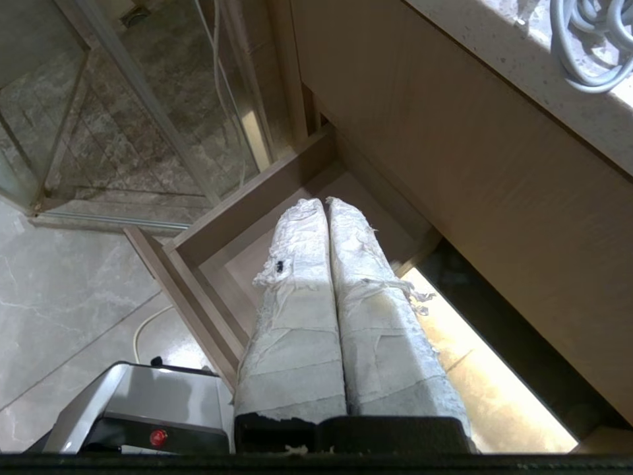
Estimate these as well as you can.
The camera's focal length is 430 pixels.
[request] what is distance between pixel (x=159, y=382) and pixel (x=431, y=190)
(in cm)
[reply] About 58.2 centimeters.
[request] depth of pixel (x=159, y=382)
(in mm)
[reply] About 764 millimeters.
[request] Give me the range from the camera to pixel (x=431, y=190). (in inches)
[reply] About 22.0 inches.
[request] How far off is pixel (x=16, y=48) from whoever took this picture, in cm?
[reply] About 124.0 centimeters.
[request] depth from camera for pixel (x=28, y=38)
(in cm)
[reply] About 124.2 centimeters.
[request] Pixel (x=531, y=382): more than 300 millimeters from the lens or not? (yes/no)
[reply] Yes.
